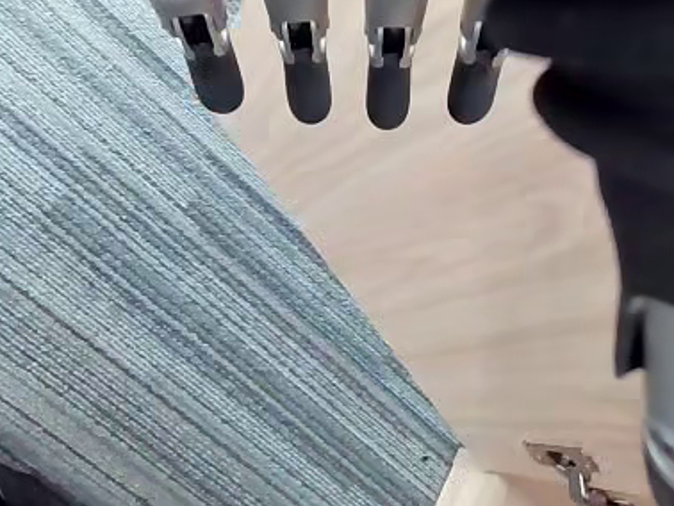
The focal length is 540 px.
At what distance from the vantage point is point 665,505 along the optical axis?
0.074 m

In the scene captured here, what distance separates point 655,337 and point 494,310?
305 millimetres

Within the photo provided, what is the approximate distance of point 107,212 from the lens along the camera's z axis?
474 mm

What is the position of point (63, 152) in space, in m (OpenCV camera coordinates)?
(-0.230, -0.086, 0.470)

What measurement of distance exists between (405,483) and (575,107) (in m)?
0.536

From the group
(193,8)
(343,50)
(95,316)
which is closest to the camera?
(193,8)

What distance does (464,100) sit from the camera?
0.525 feet

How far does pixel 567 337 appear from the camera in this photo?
1.053ft

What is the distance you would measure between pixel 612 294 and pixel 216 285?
333 millimetres

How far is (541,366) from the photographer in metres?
0.353

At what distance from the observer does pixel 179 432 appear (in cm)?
46.2

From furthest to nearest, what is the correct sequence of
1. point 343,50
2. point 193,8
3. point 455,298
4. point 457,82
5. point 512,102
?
1. point 455,298
2. point 343,50
3. point 512,102
4. point 457,82
5. point 193,8

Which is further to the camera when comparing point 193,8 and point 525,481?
point 525,481

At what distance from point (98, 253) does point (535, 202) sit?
0.354 m

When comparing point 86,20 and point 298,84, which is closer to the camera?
point 298,84

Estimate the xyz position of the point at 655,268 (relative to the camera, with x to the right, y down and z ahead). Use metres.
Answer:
(0.030, 0.001, 0.050)

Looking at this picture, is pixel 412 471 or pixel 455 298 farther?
pixel 412 471

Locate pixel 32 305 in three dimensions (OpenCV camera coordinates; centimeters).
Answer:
(-23.3, 3.9, 43.8)

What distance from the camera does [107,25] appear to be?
50.8 cm

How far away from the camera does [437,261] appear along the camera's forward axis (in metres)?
0.361

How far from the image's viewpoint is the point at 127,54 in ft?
1.673

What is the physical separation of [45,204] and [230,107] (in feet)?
1.154

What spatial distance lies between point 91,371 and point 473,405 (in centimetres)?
30.4
